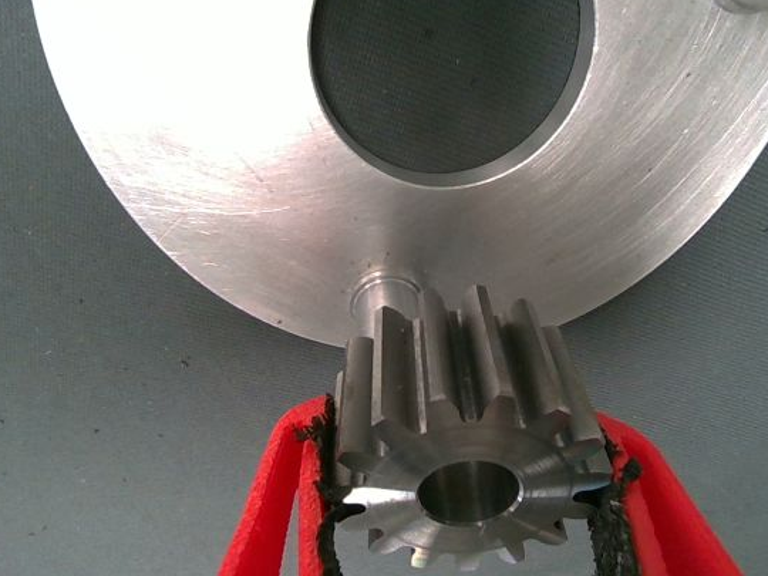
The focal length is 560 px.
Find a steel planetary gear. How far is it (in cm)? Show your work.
Location: (470, 444)
Endpoints: (338, 440), (595, 416)
Apparent size = sqrt((595 - 338)^2 + (440 - 416)^2) = 258 px
Physical size: about 3.6 cm
Depth = focal length * physical size / apparent size = 560 * 3.6 / 258 = 7.8 cm
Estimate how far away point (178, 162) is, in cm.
10.5
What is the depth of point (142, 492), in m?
0.161
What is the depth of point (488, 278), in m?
0.127
